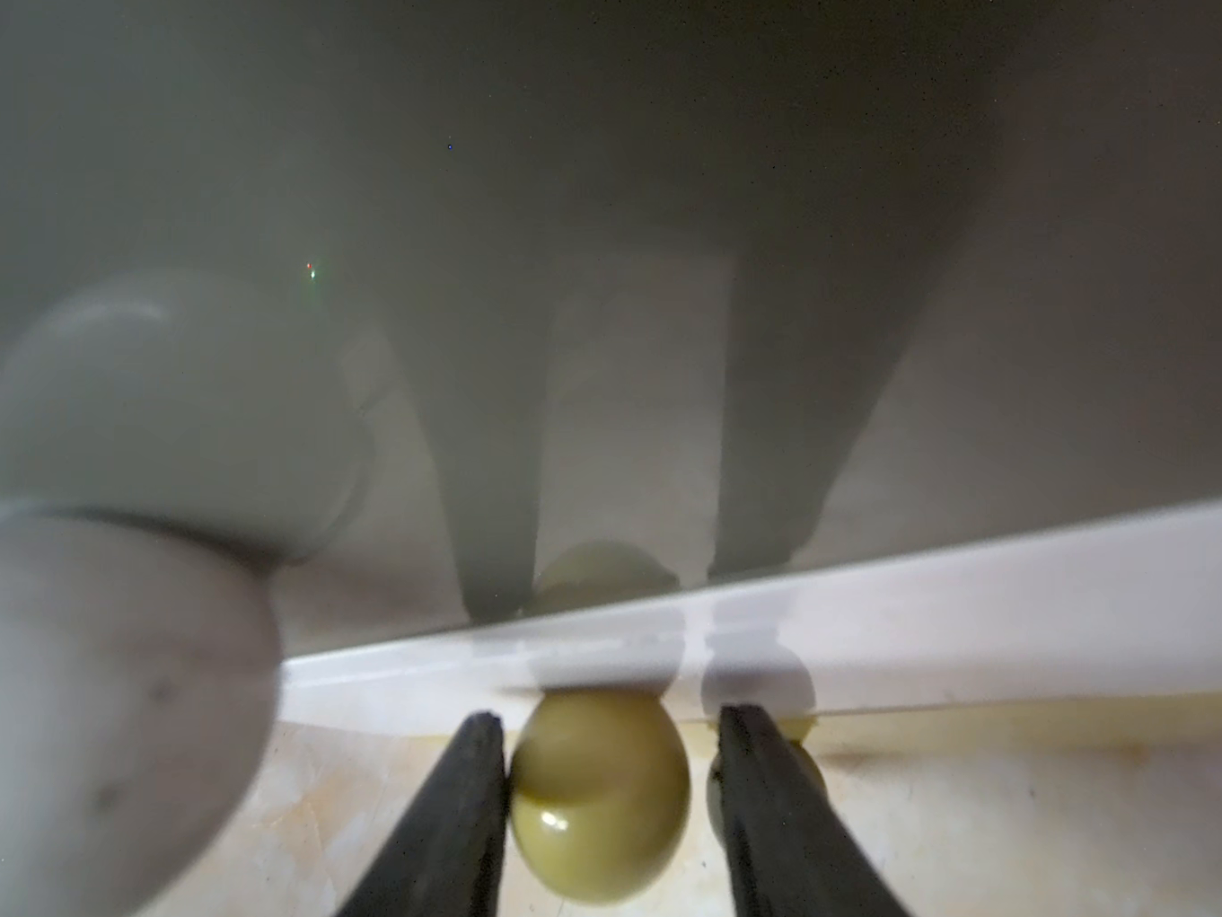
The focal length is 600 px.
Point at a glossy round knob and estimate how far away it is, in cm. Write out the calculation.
Pixel: (598, 799)
Edge pixels: (512, 796), (690, 796)
Span in pixels = 690 − 512 = 178 px
Actual span ≈ 2.6 cm
Depth = focal length × actual span ÷ span in pixels = 600 × 2.6 ÷ 178 = 8.8 cm
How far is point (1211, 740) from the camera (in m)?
0.133
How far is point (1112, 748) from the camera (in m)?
0.142
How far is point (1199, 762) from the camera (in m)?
0.133
